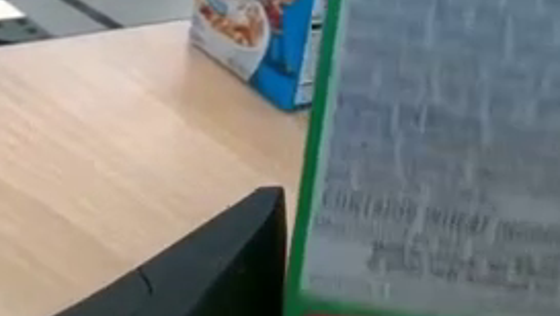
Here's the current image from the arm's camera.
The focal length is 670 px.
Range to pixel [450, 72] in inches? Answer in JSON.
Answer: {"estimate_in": 2.7}
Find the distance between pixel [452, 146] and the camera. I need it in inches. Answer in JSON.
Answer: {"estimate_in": 2.8}
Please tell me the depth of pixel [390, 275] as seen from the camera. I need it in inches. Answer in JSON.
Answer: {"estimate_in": 3.2}
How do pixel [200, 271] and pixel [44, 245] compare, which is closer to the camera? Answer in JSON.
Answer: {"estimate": "pixel [200, 271]"}
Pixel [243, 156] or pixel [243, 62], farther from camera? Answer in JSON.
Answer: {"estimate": "pixel [243, 62]"}
